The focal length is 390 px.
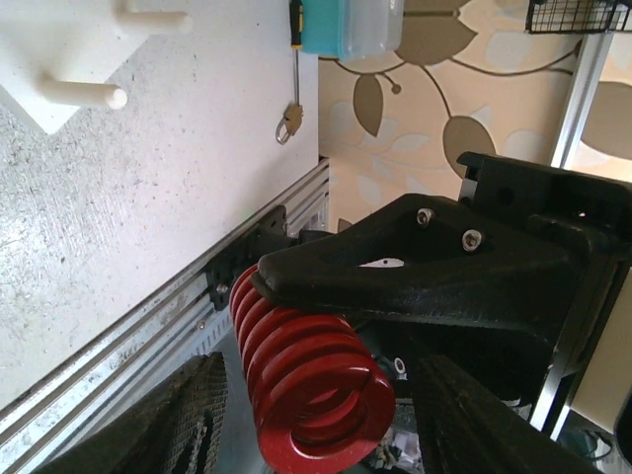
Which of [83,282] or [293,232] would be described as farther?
[293,232]

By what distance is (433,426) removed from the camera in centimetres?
8.2

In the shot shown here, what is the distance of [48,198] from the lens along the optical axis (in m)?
0.269

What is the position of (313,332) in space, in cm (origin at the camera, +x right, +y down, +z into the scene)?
(-0.2, 2.0, 8.7)

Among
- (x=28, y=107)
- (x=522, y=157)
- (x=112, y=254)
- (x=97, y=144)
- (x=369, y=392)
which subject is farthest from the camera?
(x=522, y=157)

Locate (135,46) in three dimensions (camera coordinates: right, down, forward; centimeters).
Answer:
(-14.4, -15.1, 29.5)

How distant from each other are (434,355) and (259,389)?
0.039 meters

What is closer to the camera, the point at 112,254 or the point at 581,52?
the point at 112,254

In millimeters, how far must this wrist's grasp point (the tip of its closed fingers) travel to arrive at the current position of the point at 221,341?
450

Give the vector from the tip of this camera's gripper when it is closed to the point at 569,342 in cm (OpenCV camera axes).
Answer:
(6.6, -0.6, 0.8)

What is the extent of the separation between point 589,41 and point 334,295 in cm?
63.1

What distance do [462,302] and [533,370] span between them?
0.131ft

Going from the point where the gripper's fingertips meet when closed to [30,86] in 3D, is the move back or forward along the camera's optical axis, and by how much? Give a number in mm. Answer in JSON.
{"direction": "forward", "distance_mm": 135}

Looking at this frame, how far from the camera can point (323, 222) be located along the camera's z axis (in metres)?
0.828

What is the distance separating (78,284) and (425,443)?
1.006ft

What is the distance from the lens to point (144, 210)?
35.4cm

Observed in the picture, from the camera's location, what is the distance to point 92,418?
335 millimetres

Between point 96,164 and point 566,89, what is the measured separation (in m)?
0.630

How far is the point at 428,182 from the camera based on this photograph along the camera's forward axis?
0.727 metres

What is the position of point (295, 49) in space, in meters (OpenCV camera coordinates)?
(-0.039, -0.284, 0.567)

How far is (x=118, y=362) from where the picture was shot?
0.353 meters

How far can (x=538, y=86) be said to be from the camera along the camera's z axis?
584 millimetres

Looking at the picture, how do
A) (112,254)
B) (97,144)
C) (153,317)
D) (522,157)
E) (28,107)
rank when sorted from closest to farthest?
(28,107), (97,144), (112,254), (153,317), (522,157)

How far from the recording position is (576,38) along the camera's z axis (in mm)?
539

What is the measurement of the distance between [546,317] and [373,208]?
71.2 centimetres

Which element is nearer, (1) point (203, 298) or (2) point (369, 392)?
(2) point (369, 392)

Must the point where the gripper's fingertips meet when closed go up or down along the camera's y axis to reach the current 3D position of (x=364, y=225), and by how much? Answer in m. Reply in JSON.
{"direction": "up", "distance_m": 0.039}
